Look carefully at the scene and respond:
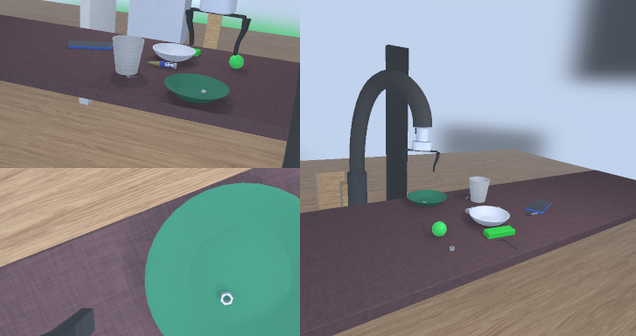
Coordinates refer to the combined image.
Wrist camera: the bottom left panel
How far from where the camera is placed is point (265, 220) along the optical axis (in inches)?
9.12

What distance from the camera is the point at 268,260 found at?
24.1 cm

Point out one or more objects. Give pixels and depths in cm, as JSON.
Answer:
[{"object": "nut", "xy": [226, 302], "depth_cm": 25.1}, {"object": "plate", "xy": [243, 261], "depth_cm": 24.5}]

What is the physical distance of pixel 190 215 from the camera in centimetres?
23.2

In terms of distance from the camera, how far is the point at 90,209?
3.370 feet

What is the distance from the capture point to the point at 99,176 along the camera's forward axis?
39.45 inches

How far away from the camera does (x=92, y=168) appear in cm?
100.2

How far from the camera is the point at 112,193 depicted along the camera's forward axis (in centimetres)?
100.4

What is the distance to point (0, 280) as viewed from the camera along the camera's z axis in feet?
0.967

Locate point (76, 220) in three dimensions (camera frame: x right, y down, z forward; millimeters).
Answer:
(-229, -103, 1043)

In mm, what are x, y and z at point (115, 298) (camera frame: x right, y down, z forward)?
(-29, 41, 278)
